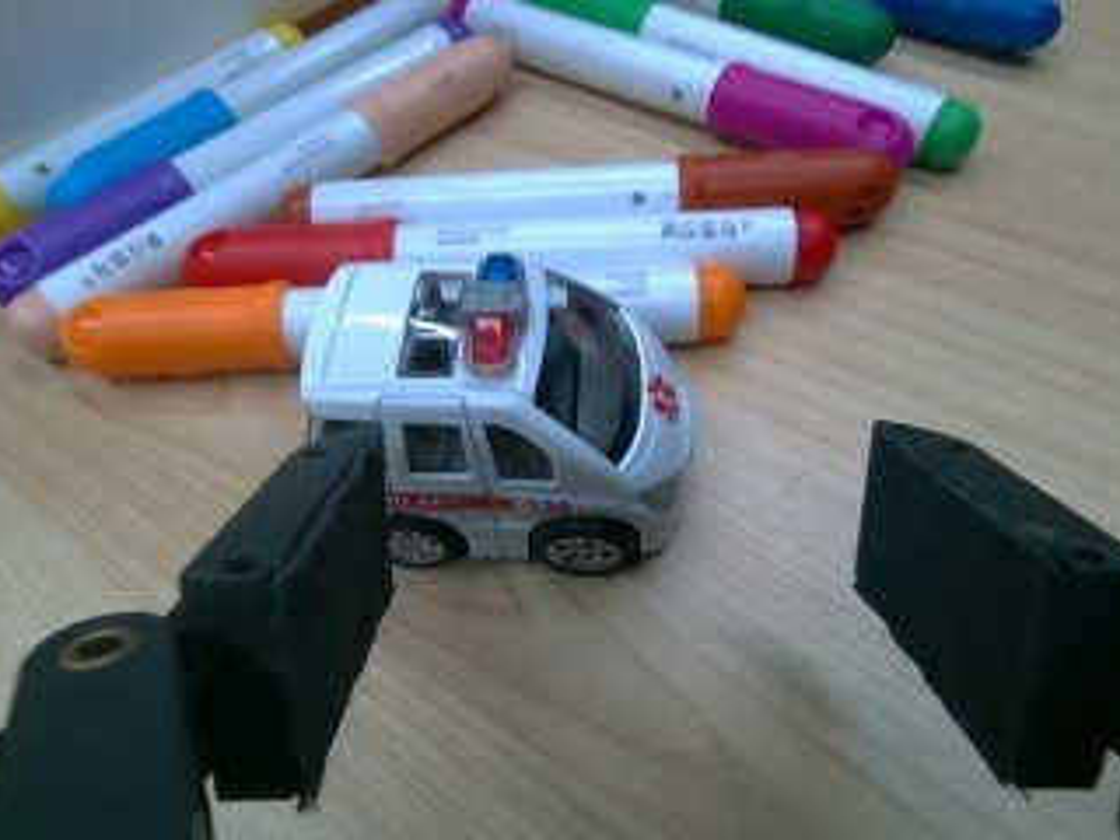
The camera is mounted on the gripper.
Any idea how wide the ambulance seen at x=519, y=390 is? Reply in plain English.
Answer:
The ambulance seen at x=519, y=390 is approximately 5.8 centimeters in width.
